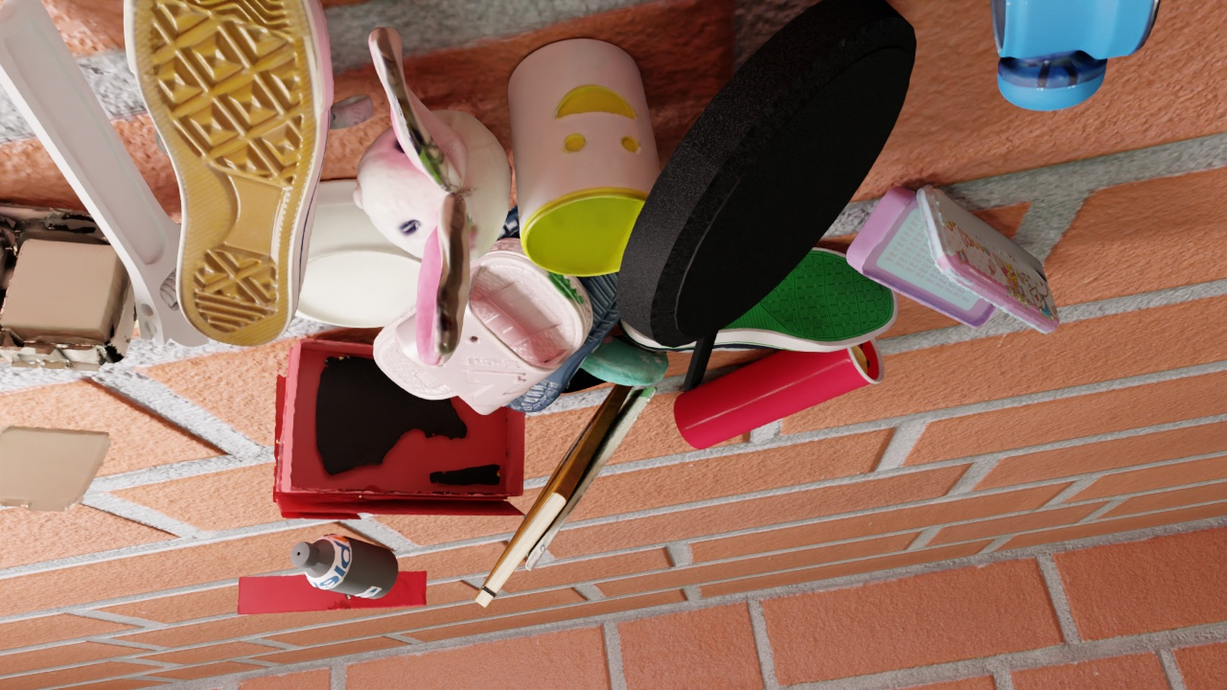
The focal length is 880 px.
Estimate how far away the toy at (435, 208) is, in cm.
48.6
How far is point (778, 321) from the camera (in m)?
0.704
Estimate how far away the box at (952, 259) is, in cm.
71.3
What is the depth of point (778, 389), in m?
0.891
